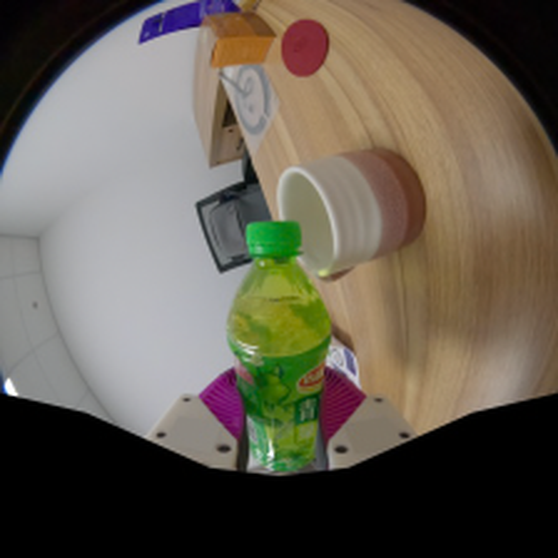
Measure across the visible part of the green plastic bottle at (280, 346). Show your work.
Actual size: about 4.4 cm
Endpoints: (230, 346), (327, 346)
Size in the image = 327 - 230 = 97 px
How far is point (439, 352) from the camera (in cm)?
15.2
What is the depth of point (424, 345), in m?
0.171
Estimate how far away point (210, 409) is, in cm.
8.5
